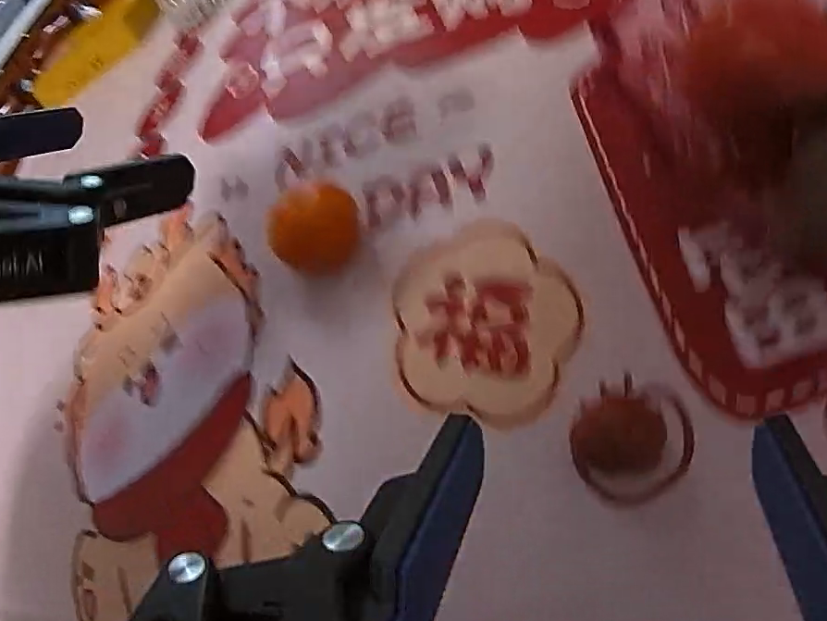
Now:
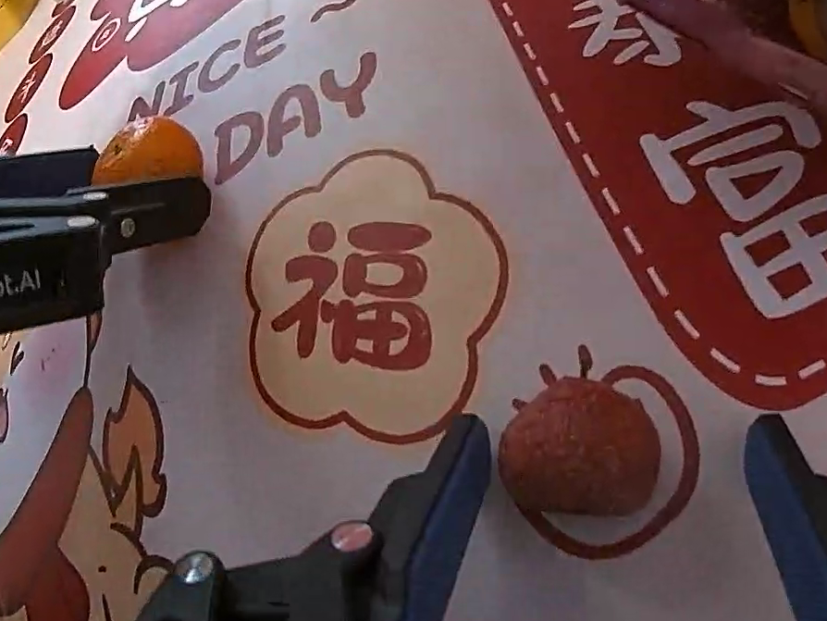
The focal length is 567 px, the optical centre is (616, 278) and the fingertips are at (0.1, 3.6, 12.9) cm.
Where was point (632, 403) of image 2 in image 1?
[654, 409]
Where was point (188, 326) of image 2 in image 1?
[344, 334]
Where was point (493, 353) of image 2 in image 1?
[570, 370]
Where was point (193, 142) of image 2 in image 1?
[352, 202]
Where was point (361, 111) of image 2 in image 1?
[480, 189]
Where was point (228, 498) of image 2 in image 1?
[369, 457]
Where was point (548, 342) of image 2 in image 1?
[606, 366]
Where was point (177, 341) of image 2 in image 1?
[334, 343]
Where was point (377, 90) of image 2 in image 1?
[492, 175]
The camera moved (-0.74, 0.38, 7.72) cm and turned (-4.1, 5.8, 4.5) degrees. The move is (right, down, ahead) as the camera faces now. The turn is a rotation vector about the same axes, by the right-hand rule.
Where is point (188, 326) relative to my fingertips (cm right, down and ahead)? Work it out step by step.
In image 1: (344, 334)
Lens distortion: too large to triangulate
Depth by eye ≈ 13.8 cm
Right of the camera ≈ -13.3 cm
Down from the camera ≈ 1.5 cm
From the fingertips = (right, down, depth) − fingertips = (-13.3, 1.5, 13.8) − (0.1, 3.6, 12.9) = (-13.4, -2.1, 0.9) cm
If I closed now, would that point be between the fingertips? no
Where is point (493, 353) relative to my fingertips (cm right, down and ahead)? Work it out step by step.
In image 1: (570, 370)
Lens distortion: small
Corrected for the turn = (570, 370) rotated by (4.1, -5.8, -4.5) degrees = (518, 335)
Disparity in x = 518 − 493 = 25 px
Pixels from centre = 518 − 616 = -98 px
Depth = (focal length × move right − pixels from centre × move ahead) / disparity = (567 × (-0.74) − (-98) × 7.72) / 25 = (-419.58 − (-756.56)) / 25 = 336.98 / 25 = 13.5 cm
Right of the camera = (x − centre x) × depth / focal length = (493 − 616) × 13.5 / 567 = -2.9 cm
Down from the camera = (y − centre y) × depth / focal length = (353 − 278) × 13.5 / 567 = 1.8 cm
From the fingertips = (right, down, depth) − fingertips = (-2.9, 1.8, 13.5) − (0.1, 3.6, 12.9) = (-3.0, -1.8, 0.6) cm
If I closed now, would that point be between the fingertips? maybe
